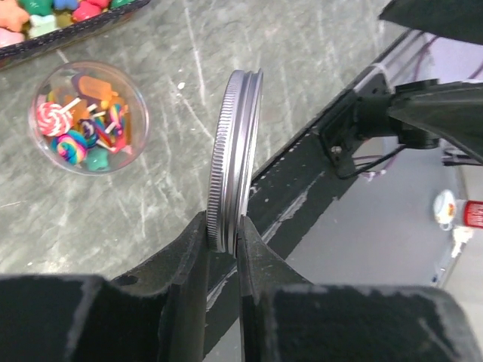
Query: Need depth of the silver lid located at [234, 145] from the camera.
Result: About 112 millimetres.
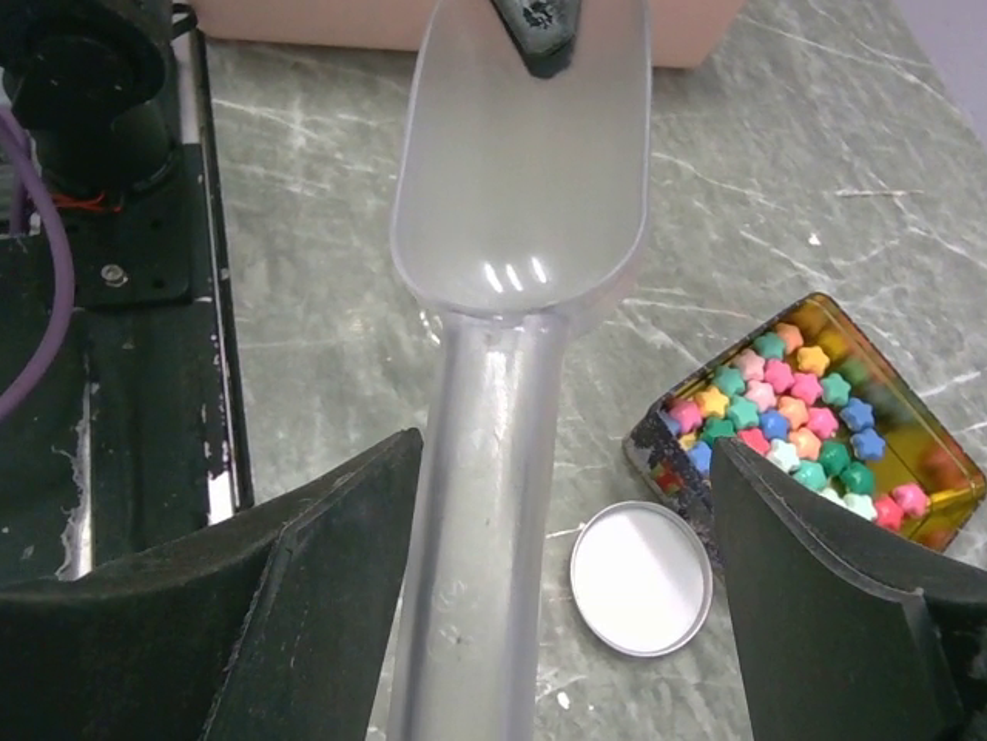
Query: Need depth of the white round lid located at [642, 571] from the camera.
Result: About 388 millimetres.
